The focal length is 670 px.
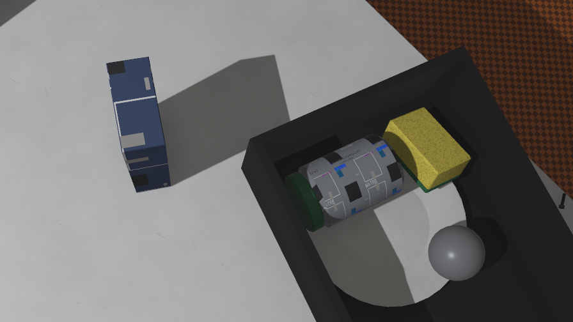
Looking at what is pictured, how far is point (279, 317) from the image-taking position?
74.3 cm

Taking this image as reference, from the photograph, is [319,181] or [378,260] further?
[378,260]

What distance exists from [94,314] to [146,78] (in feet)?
0.900

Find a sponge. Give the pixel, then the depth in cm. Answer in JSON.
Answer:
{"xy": [426, 149], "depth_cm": 74.6}

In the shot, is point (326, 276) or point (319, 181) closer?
point (326, 276)

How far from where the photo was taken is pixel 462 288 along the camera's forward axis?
2.551 ft

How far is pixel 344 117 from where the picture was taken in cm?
73.2

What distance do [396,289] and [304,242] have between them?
0.165m

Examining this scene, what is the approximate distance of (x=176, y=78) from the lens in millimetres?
798

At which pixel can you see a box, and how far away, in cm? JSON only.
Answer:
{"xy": [139, 123], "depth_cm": 60.0}

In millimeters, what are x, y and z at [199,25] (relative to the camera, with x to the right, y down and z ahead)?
(-107, -167, 820)

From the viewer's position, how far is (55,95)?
0.773 metres

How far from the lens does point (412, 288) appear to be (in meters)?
0.757

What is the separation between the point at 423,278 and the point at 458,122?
0.187m

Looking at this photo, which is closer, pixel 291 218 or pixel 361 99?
pixel 291 218

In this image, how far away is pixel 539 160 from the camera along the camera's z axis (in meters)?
1.792

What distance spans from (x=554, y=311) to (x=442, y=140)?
0.770 feet

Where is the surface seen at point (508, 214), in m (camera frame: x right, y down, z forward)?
(0.256, 0.062, 0.768)

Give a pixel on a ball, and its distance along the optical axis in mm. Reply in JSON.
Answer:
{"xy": [456, 253], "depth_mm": 712}

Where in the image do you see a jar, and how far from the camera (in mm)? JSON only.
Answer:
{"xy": [345, 182], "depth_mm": 698}

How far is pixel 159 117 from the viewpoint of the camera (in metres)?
0.604
